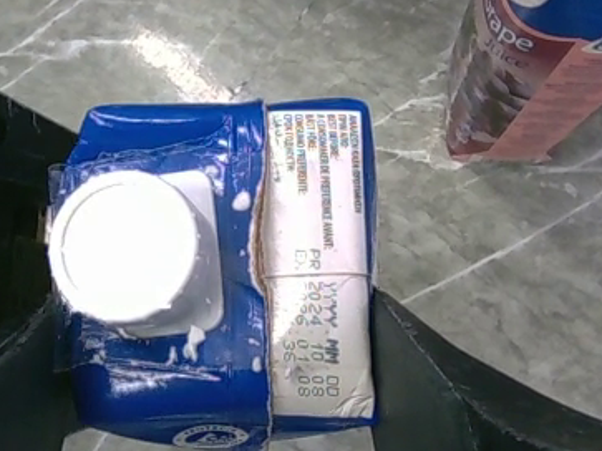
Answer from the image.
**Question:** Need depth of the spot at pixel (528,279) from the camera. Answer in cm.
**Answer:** The camera is 39.5 centimetres from the spot at pixel (528,279).

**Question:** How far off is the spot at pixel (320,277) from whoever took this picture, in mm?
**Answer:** Looks like 128 millimetres.

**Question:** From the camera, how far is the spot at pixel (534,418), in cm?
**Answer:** I'd say 7.9 centimetres.

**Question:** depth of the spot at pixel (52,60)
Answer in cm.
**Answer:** That's 44.2 centimetres.

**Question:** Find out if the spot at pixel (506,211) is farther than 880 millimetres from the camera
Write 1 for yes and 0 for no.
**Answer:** 0

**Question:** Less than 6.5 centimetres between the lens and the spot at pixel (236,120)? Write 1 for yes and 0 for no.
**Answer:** 0

